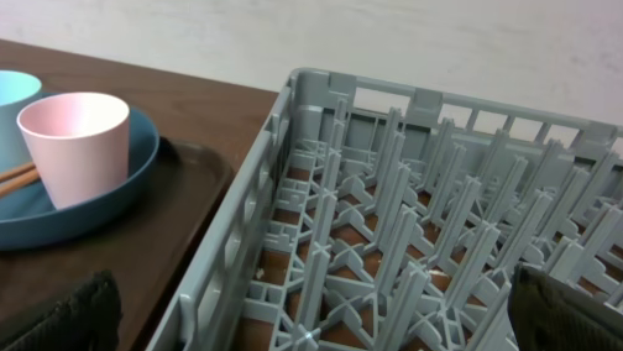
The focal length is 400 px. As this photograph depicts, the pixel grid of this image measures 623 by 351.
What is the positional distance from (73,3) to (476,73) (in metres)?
0.599

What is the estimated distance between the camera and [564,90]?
548 mm

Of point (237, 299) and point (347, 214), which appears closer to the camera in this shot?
point (237, 299)

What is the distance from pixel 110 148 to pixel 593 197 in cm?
44.5

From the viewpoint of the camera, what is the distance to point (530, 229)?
32.0 cm

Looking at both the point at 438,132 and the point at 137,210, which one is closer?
the point at 137,210

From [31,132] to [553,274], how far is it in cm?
36.0

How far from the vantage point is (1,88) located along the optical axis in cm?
33.1

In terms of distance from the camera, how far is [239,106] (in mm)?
549

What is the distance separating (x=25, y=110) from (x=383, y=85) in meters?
0.316

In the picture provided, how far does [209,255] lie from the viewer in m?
0.189

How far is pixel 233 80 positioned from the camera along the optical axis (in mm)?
610

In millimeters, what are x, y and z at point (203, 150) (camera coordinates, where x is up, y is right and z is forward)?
(27, -115, 425)

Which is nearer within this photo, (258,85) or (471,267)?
(471,267)

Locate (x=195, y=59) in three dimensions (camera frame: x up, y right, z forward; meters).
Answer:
(0.177, -0.176, 0.600)

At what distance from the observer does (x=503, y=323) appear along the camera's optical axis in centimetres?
22.5

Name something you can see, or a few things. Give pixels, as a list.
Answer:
- rack (471, 242)

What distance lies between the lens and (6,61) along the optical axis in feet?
1.847
